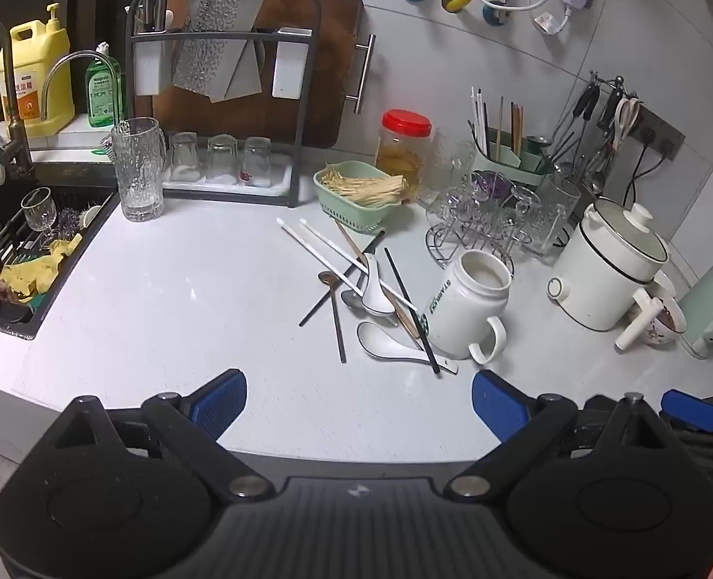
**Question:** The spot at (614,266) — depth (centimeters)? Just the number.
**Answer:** 48.9

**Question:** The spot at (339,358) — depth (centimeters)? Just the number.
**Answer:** 44.5

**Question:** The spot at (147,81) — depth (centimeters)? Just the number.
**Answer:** 45.5

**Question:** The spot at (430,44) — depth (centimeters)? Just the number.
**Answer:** 58.4

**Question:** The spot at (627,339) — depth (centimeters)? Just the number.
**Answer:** 51.4

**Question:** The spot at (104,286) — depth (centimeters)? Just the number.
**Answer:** 43.9

